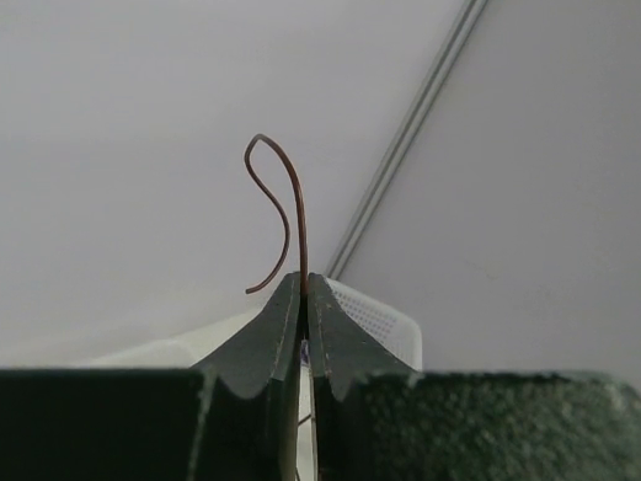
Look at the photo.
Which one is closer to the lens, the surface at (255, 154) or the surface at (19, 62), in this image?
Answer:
surface at (19, 62)
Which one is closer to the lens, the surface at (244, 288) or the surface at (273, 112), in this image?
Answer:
surface at (273, 112)
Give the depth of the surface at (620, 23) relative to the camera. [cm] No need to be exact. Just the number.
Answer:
68
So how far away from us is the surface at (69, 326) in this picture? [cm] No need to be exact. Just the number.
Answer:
67
